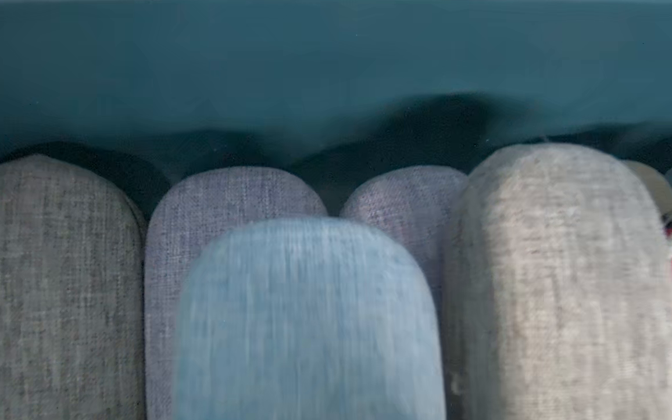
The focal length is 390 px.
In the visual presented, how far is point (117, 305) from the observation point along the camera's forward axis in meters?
0.107

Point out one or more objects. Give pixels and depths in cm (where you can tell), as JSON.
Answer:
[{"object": "teal tub", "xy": [186, 61], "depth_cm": 9.2}, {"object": "light blue case", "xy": [305, 374]}]

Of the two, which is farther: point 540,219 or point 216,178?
point 216,178

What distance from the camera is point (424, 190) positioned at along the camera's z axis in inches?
5.04

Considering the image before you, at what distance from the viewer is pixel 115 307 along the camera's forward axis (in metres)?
0.107

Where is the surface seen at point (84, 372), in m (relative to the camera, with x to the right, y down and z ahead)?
(-0.069, 0.042, 0.099)

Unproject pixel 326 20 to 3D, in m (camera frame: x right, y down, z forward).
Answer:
(-0.002, -0.037, 0.088)

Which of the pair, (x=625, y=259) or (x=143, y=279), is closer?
(x=625, y=259)

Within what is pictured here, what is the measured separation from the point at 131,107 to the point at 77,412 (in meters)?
0.078

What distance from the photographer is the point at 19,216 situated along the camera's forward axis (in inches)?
4.11

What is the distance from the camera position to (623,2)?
97mm

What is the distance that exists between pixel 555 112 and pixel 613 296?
0.058 m

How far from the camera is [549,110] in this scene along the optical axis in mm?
126

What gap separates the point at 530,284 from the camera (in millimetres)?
90

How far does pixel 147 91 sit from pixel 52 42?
0.021 m

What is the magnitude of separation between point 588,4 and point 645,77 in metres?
0.038

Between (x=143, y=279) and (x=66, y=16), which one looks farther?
(x=143, y=279)

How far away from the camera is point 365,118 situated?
0.120 m
